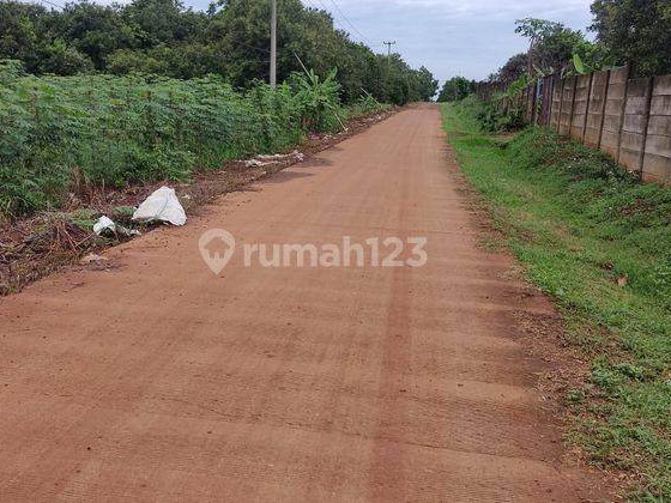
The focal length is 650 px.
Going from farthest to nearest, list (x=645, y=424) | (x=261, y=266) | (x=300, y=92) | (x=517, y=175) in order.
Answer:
1. (x=300, y=92)
2. (x=517, y=175)
3. (x=261, y=266)
4. (x=645, y=424)

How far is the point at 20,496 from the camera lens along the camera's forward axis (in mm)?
2929

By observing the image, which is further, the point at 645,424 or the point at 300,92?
the point at 300,92

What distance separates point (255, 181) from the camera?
13.1m

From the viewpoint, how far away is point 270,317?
5.37 meters

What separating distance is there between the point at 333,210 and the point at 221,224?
2060 mm

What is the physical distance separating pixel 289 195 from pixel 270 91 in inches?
355

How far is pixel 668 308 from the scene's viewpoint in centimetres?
642

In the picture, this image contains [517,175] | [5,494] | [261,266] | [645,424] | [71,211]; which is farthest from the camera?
[517,175]

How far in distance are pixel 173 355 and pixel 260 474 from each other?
5.28 feet

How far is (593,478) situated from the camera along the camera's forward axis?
10.7 feet

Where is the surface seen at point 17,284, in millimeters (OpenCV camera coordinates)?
(-2922, 303, 5865)

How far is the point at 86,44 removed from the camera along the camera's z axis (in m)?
42.6

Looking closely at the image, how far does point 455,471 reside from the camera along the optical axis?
3.29m

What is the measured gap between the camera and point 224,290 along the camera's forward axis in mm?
6045

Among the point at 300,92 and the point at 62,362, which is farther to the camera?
the point at 300,92

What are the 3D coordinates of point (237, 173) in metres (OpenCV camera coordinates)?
(-2.17, -1.74, 14.32)

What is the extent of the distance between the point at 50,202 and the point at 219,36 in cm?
2548

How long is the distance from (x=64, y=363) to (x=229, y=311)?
150 cm

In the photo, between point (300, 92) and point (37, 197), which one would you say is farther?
point (300, 92)

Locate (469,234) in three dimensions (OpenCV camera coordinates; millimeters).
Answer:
(1806, -236, 8866)

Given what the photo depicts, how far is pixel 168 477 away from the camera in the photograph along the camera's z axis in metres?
3.11

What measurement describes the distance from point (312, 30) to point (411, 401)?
102ft
